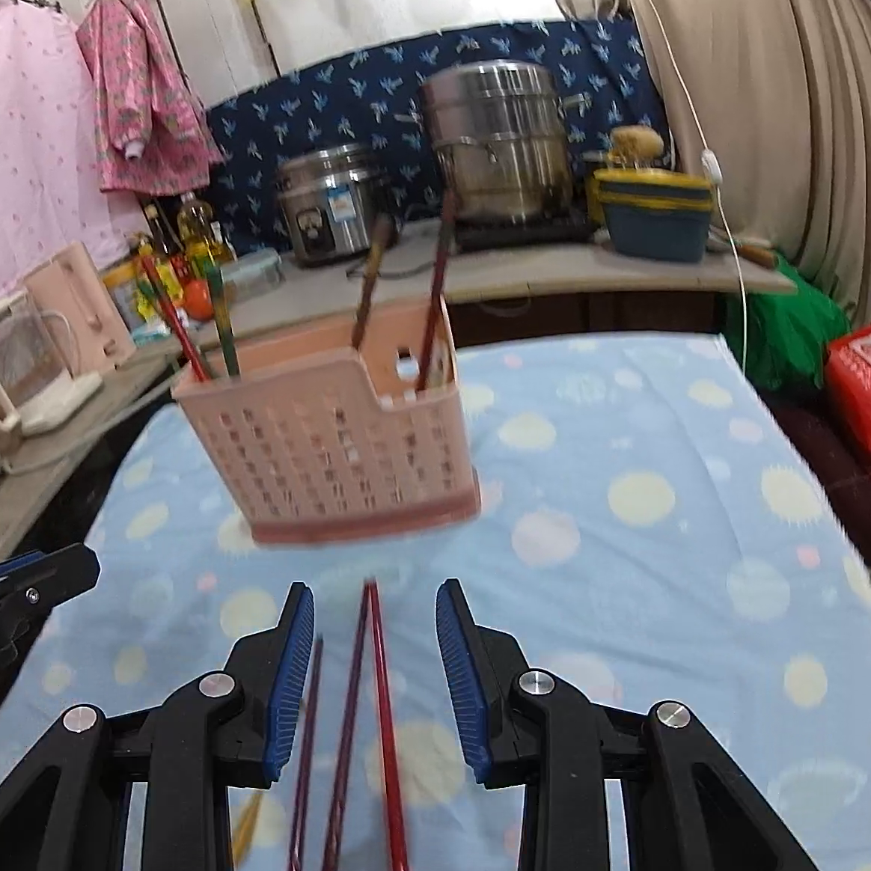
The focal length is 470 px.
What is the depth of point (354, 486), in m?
0.32
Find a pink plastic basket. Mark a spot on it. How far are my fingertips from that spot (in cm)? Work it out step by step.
Where the fingertips would meet: at (378, 610), depth ≈ 12.9 cm
Pink plastic basket: at (323, 444), depth ≈ 29.6 cm
Forward = object depth − fingertip depth = 29.6 − 12.9 = 16.7 cm
Right of the fingertips ≈ -3.4 cm
Down from the fingertips ≈ -6.1 cm
Total distance = √(forward² + right² + down²) = √(16.7² + (-3.4)² + (-6.1)²) = 18.1 cm
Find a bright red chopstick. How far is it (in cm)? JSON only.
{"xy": [310, 714], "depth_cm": 24.6}
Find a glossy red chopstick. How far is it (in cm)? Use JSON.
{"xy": [393, 805], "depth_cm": 19.3}
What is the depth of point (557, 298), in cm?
71.2
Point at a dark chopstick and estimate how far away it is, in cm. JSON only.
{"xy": [439, 281], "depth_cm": 27.8}
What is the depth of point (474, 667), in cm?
8.2
